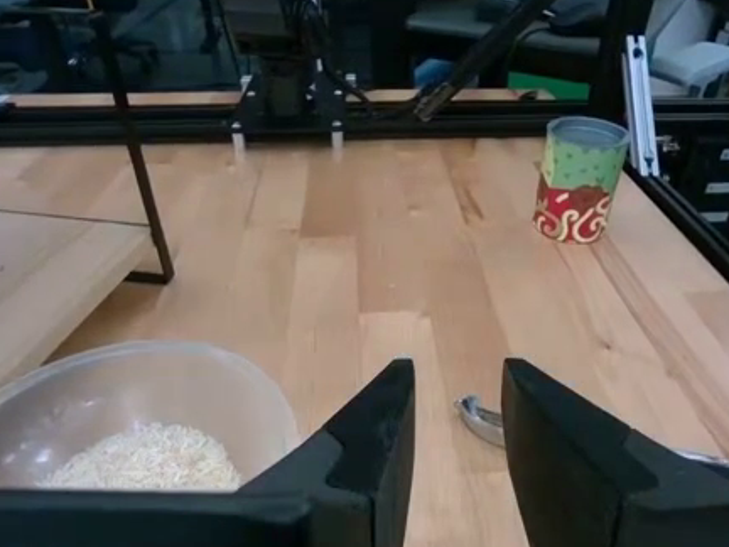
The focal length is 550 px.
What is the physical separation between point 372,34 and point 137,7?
3.292 metres

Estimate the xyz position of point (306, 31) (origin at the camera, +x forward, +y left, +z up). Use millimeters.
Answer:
(553, 57, 241)

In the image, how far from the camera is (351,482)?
0.060 meters

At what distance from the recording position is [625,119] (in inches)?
23.25

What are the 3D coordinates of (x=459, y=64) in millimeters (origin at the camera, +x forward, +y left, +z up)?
(582, -103, 223)

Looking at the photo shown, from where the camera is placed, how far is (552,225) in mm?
436

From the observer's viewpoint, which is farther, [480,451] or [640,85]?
[640,85]

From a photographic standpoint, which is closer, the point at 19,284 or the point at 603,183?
the point at 19,284

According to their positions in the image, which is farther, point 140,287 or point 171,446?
point 140,287

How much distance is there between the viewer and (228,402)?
27.2cm

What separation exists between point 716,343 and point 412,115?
403 mm

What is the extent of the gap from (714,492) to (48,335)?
31.7cm

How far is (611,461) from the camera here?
0.063 metres

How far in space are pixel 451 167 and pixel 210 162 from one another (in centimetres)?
24.8

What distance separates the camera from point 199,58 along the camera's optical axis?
357.8 centimetres

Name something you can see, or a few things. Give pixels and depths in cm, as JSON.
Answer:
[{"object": "lone can", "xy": [579, 179], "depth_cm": 40.8}, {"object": "bowl", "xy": [81, 439], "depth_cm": 27.4}]

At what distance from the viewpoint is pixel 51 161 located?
586 mm

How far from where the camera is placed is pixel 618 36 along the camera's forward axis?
1.840 feet
